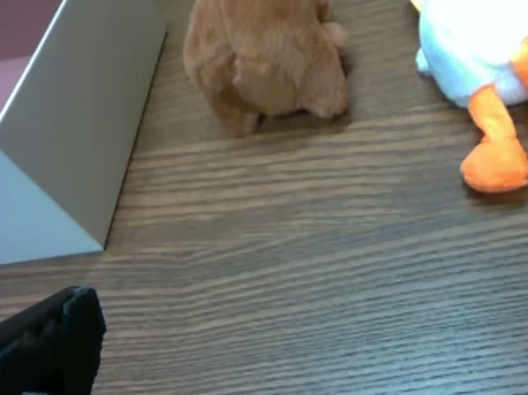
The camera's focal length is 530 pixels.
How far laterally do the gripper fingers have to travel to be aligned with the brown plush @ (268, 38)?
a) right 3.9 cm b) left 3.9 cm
b)
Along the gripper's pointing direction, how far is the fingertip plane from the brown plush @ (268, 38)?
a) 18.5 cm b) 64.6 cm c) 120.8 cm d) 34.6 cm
a)
